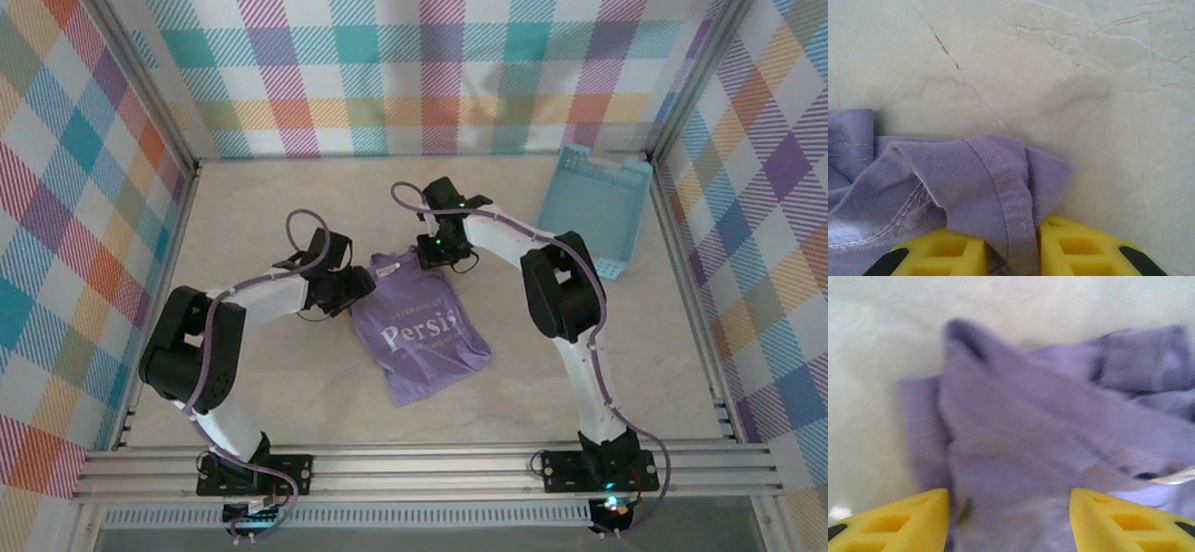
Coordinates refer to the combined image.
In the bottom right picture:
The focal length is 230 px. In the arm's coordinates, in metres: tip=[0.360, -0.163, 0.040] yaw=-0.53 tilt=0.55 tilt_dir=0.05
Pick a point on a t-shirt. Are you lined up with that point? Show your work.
T-shirt: at (1046, 437)
Going straight down, the gripper lands at: (1010, 500)
Gap right in the image ≈ 0.014 m
Gap up in the image ≈ 0.026 m
Image right, in the arm's axes = (cos(yaw), sin(yaw)) = (cos(-0.53), sin(-0.53)) = (0.863, -0.506)
Image up, in the arm's axes = (-sin(yaw), cos(yaw)) = (0.506, 0.863)
Move = gap right · image right + gap up · image up = 0.014 · (0.863, -0.506) + 0.026 · (0.506, 0.863) = (0.025, 0.015) m
New position = tip + move = (0.360, -0.163) + (0.025, 0.015) = (0.385, -0.148) m
Distance to move = √(0.025² + 0.015²) = 0.029 m
Lined up (within 0.02 m)? 0.029 ≥ 0.02, so no
